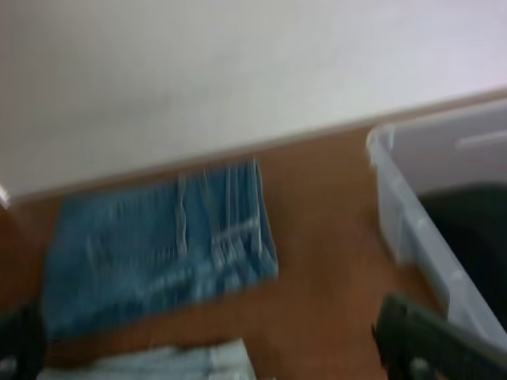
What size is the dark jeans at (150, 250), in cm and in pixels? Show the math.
Real size ≈ 30.8 cm
Edge pixels: (45, 273), (269, 226)
Apparent size = √((269 − 45)² + (273 − 226)²) = 229 px
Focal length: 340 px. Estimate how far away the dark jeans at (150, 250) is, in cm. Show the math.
Distance = focal length × real size / apparent size = 340 × 30.8 / 229 = 45.7 cm
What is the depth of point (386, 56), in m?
0.552
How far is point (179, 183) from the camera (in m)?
0.518
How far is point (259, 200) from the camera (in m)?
0.445
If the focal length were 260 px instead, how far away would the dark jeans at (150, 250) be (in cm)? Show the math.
Distance = focal length × real size / apparent size = 260 × 30.8 / 229 = 35.0 cm
